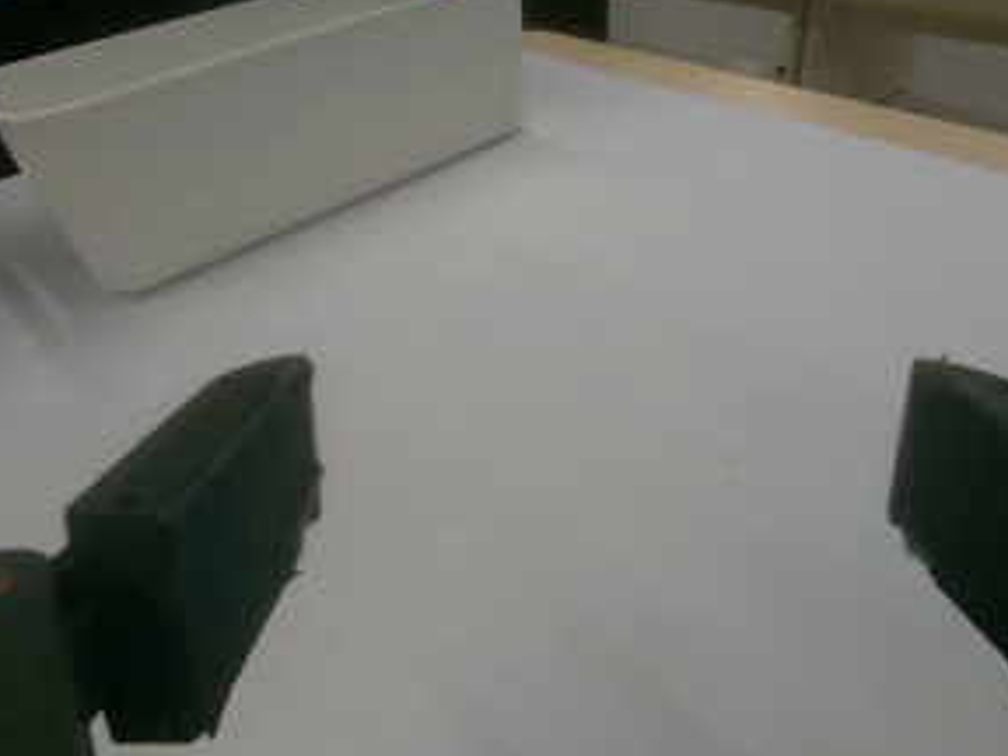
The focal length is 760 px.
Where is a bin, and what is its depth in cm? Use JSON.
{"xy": [267, 120], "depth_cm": 36.0}
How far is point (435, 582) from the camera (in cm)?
22.5
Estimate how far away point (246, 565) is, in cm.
7.5
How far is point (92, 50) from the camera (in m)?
0.375
